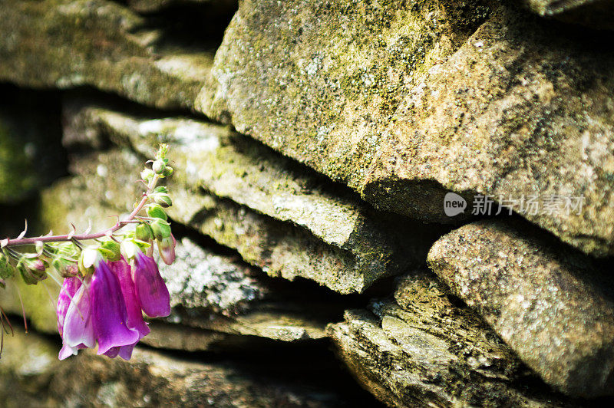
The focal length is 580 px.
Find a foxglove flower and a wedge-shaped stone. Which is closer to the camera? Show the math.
Foxglove flower: at (109, 310), depth ≈ 28.3 cm
Wedge-shaped stone: at (266, 204), depth ≈ 37.3 cm
Depths: 28.3 < 37.3
Closer: foxglove flower
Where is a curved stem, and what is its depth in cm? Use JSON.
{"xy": [94, 235], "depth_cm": 28.5}
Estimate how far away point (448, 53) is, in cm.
32.5
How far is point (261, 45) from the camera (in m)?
0.37
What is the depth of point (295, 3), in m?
0.36
